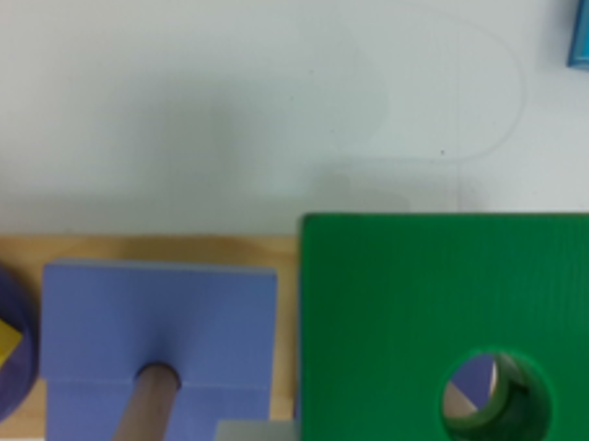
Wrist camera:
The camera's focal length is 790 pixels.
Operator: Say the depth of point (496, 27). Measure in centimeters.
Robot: 34.9 cm
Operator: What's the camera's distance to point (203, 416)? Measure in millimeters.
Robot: 272 mm
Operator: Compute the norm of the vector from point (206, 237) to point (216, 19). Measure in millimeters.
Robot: 94 mm
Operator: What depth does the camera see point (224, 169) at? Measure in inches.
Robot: 13.7 in
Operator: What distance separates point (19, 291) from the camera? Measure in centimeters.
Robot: 31.2 cm
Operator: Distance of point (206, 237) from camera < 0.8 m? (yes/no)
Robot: Yes
